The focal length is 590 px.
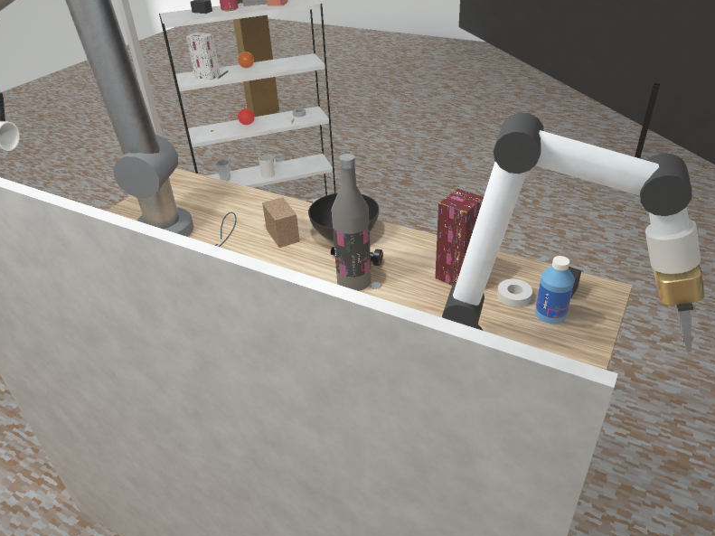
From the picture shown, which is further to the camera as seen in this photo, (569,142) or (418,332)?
(569,142)

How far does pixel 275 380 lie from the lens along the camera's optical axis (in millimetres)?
850

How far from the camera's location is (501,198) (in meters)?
0.908

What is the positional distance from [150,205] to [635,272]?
84.27 inches

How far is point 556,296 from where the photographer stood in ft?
3.743

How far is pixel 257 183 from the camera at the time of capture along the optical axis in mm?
2903

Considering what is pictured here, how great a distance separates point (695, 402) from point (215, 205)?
1.744 metres

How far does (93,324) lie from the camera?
1.047 meters

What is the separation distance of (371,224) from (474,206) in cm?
29.1

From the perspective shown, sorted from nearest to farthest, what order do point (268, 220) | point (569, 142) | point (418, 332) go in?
point (418, 332) < point (569, 142) < point (268, 220)

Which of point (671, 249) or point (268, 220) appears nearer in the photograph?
point (671, 249)

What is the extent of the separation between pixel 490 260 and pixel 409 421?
0.353 meters

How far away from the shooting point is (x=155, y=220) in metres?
1.448

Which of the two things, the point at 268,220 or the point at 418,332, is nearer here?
the point at 418,332

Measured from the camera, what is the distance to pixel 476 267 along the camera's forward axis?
3.269ft

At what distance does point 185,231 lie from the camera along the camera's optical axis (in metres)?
1.477

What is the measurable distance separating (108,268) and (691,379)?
6.744ft

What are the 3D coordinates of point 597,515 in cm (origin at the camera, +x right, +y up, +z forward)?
(70.7, -72.9, 175.1)

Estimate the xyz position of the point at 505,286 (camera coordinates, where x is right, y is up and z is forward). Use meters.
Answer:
(0.311, -0.040, 1.252)

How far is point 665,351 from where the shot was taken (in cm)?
227.0

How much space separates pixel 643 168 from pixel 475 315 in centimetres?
36.1

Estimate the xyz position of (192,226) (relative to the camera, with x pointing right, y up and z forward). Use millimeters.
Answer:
(-419, 106, 1515)

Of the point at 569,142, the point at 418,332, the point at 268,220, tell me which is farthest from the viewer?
the point at 268,220
